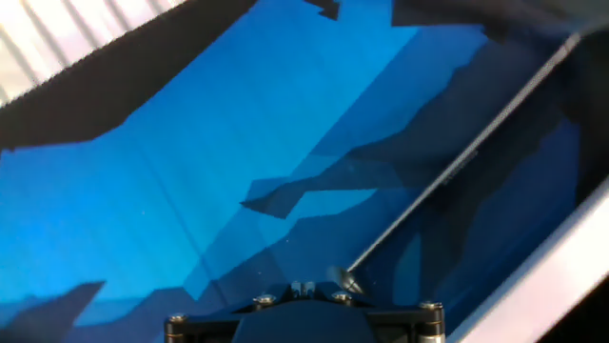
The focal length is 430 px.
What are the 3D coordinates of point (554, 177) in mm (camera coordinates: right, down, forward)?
(268, 0, 471)

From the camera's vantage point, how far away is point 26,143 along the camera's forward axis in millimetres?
469

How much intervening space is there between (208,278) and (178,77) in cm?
22.4

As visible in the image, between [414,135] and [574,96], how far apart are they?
17.5 centimetres

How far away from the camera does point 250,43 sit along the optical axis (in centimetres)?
46.2

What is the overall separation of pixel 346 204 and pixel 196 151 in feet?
0.58

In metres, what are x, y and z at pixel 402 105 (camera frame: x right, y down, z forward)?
(0.102, -0.079, 0.468)

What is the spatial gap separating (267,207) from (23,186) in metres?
0.27

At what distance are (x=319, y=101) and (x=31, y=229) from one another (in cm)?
34.8

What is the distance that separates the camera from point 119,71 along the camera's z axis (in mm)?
464

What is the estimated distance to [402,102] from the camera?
0.47 metres

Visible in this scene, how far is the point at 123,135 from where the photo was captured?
470mm

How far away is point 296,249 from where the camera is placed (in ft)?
1.58

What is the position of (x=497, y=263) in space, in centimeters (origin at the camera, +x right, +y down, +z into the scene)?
(21.1, 9.6, 48.2)

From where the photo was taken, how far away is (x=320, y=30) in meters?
0.46

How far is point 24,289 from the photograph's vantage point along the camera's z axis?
1.585 ft

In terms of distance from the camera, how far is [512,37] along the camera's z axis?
1.511 ft

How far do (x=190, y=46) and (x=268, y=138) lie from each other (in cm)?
12.8
